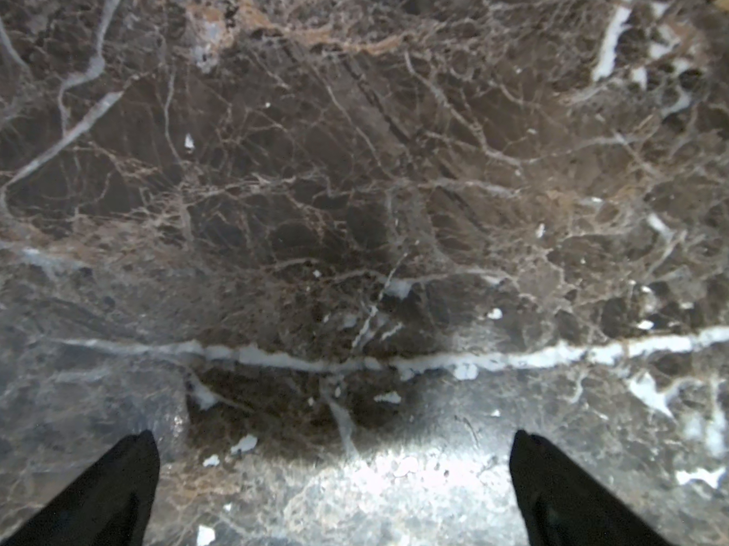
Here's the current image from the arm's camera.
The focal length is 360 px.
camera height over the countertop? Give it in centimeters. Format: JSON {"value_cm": 12.0}
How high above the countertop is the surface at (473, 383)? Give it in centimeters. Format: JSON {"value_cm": 0.0}
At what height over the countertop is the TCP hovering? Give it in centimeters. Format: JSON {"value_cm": 2.5}
